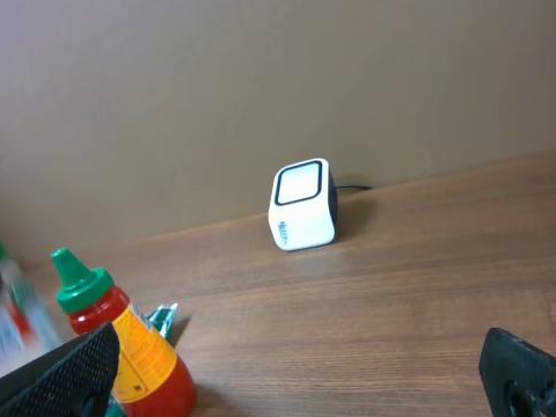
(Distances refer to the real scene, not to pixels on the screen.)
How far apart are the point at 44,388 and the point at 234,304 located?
1.363 feet

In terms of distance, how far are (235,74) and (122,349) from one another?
444mm

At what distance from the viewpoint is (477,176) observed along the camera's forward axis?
1.752 feet

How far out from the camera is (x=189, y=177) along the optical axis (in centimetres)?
72.4

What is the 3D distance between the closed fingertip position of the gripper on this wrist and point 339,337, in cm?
28.4

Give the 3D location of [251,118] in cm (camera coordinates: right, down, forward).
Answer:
(-4.2, -15.0, 62.9)

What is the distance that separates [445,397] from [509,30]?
17.88 inches

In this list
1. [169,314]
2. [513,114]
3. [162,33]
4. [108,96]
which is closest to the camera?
[169,314]

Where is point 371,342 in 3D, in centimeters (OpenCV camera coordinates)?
(8.6, 12.2, 33.9)

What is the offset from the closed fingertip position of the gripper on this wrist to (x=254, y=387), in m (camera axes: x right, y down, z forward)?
(-0.027, 0.129, 0.250)

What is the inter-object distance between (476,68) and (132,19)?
0.525m

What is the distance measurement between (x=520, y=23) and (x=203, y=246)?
579 mm

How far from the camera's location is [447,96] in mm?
525

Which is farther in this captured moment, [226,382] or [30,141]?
[30,141]

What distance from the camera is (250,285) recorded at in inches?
19.74

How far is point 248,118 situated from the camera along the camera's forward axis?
63.1cm

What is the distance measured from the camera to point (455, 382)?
273 millimetres

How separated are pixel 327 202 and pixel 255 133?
0.681 feet

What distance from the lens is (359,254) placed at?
0.473 meters

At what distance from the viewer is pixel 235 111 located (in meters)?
0.632

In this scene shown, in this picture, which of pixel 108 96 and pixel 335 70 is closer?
pixel 335 70

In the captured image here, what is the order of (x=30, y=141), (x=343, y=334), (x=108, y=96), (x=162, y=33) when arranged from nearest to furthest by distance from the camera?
(x=343, y=334) → (x=162, y=33) → (x=108, y=96) → (x=30, y=141)

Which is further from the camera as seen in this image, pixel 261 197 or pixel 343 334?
pixel 261 197

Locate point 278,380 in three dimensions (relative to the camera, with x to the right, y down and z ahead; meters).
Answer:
(0.001, 0.156, 0.341)

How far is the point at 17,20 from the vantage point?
2.185 ft

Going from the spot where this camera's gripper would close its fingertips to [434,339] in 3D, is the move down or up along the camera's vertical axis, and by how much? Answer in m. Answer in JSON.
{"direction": "down", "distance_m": 0.078}

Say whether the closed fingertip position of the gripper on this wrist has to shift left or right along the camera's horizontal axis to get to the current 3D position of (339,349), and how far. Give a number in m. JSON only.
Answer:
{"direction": "right", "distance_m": 0.053}
